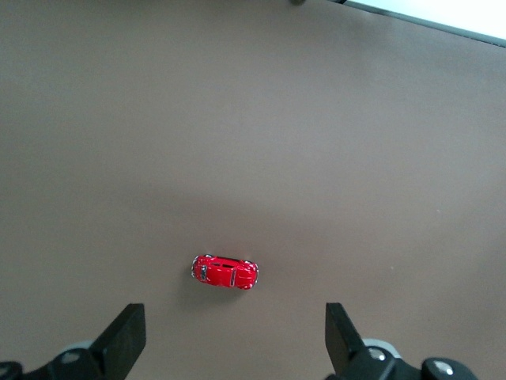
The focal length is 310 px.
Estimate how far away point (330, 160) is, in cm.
51.3
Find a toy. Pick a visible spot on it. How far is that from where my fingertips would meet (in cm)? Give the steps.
Where the fingertips would meet: at (236, 309), depth ~ 16.4 cm
Toy: at (226, 271), depth ~ 50.1 cm
Ahead = object depth - fingertip depth = 50.1 - 16.4 = 33.7 cm
Right of the fingertips ~ -3.7 cm
Down from the fingertips ~ 6.4 cm
Distance = sqrt(ahead**2 + right**2 + down**2) = sqrt(33.7**2 + (-3.7)**2 + 6.4**2) = 34.5 cm
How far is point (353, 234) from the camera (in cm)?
52.6
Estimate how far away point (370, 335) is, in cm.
54.3
